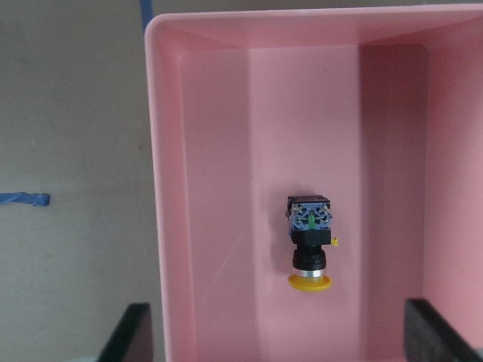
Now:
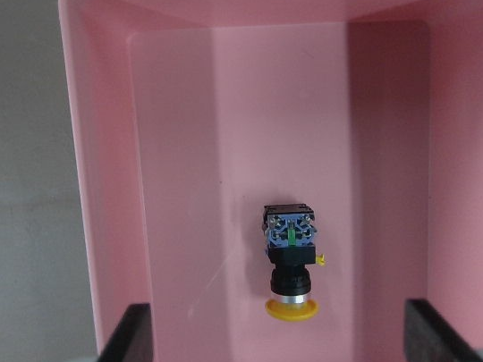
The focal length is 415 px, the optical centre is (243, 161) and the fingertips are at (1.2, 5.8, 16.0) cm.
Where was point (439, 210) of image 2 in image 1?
[434, 201]
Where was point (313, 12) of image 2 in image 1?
[332, 38]
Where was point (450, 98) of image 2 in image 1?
[443, 110]
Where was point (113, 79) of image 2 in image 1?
[171, 92]
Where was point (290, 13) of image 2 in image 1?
[313, 39]
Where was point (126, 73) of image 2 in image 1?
[177, 85]
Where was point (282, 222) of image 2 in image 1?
[303, 209]
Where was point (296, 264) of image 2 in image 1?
[314, 244]
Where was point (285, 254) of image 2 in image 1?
[306, 236]
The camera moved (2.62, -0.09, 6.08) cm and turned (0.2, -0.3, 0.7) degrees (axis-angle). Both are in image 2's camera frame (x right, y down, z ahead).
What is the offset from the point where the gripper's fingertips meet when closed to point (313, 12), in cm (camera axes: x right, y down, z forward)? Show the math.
Same point in image 1: (332, 38)
Lens distortion: small
With the camera's turn undone = (332, 38) rotated by (-0.2, 0.3, -0.7) degrees = (333, 38)
Shift in y = 38 - 12 = 26 px
Pixels from centre = 38 - 161 = -123 px
Depth = (focal length · move down - pixels from centre · move ahead) / shift = (415 · (-0.09) - (-123) · 6.08) / 26 = (-37.35 - (-747.84)) / 26 = 710.49 / 26 = 27.3 cm
Right of the camera = (x - centre x) · depth / focal length = (313 - 243) · 27.3 / 415 = 4.6 cm
Down from the camera = (y - centre y) · depth / focal length = (12 - 161) · 27.3 / 415 = -9.8 cm
From the fingertips = (right, down, depth) - fingertips = (4.6, -9.8, 27.3) - (1.2, 5.8, 16.0) = (3.4, -15.6, 11.3) cm
Between the fingers? no
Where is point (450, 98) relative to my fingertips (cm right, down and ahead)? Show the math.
Same point in image 1: (443, 110)
Lens distortion: small, but the shift is too small to rely on once the turn is undone
Depth by eye ≈ 28.3 cm
Right of the camera = (x - centre x) · depth / focal length = (450 - 243) · 28.3 / 415 = 14.1 cm
Down from the camera = (y - centre y) · depth / focal length = (98 - 161) · 28.3 / 415 = -4.3 cm
From the fingertips = (right, down, depth) - fingertips = (14.1, -4.3, 28.3) - (1.2, 5.8, 16.0) = (12.9, -10.1, 12.3) cm
Between the fingers? no
